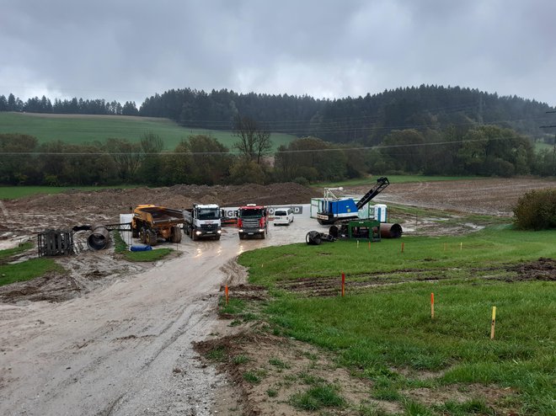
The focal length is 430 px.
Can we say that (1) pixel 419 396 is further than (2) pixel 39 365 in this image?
No

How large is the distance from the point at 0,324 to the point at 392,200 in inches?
2507

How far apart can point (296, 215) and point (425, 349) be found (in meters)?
46.7

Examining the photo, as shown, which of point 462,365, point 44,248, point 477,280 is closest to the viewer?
point 462,365

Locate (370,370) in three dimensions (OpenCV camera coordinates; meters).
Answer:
(1.94, 3.42, 9.07)

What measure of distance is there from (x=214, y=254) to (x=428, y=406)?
24.7 meters

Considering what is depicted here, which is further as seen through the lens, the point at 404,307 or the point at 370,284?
the point at 370,284

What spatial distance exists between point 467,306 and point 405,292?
117 inches

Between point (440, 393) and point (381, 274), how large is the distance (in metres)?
11.9

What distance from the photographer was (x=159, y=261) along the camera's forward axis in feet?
92.9

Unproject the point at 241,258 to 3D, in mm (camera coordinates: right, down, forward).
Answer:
(-2359, 3280, 27688)

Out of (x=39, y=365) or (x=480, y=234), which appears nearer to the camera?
(x=39, y=365)

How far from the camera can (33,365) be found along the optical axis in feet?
36.5

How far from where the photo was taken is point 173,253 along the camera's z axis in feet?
103

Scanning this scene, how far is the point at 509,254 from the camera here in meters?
23.2

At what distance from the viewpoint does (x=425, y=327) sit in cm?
1145

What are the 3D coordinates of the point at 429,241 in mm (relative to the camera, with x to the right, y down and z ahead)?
(11655, 2565, 33156)

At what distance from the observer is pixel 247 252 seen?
99.0 ft

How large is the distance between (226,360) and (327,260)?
1392cm

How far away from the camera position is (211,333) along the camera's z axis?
12.9m

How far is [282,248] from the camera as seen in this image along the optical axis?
99.4 ft

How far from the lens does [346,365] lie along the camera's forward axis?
31.1 feet

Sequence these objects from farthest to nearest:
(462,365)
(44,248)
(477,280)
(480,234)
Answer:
(480,234) → (44,248) → (477,280) → (462,365)
